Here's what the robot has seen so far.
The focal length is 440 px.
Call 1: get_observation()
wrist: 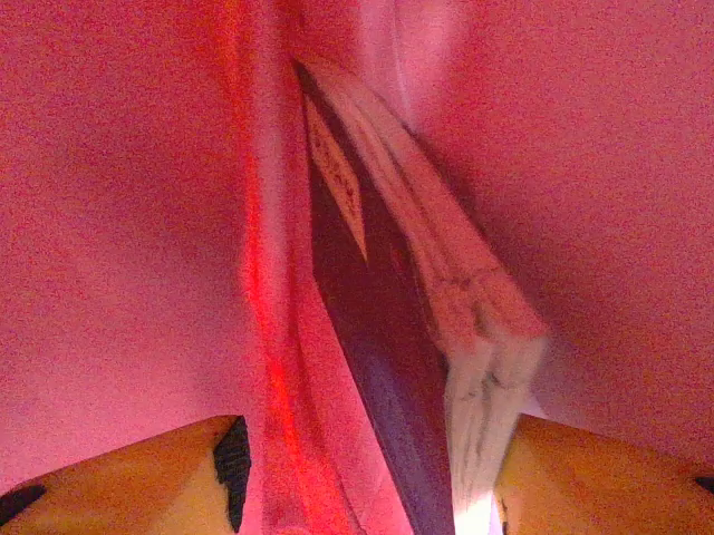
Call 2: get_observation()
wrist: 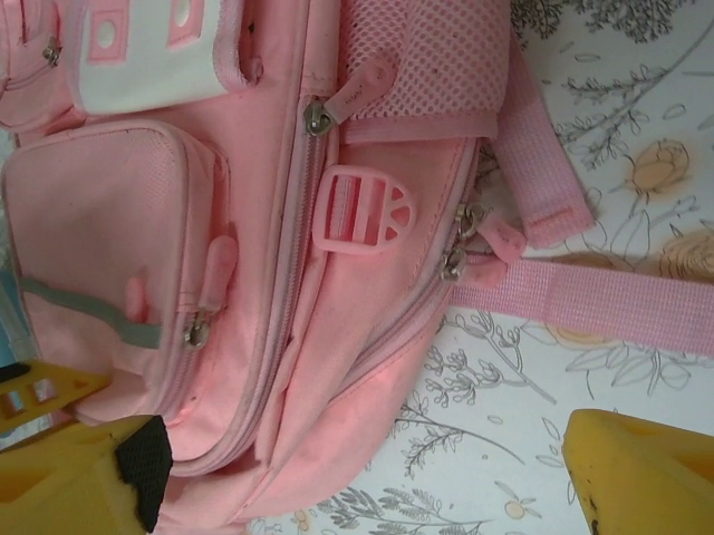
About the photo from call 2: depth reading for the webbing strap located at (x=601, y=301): 17.4 cm
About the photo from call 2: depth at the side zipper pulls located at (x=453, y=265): 16.6 cm
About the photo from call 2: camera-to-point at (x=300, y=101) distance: 16.9 cm
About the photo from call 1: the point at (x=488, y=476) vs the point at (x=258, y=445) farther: The point at (x=258, y=445)
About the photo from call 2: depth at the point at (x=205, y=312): 17.7 cm
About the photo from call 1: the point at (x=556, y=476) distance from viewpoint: 6.4 cm
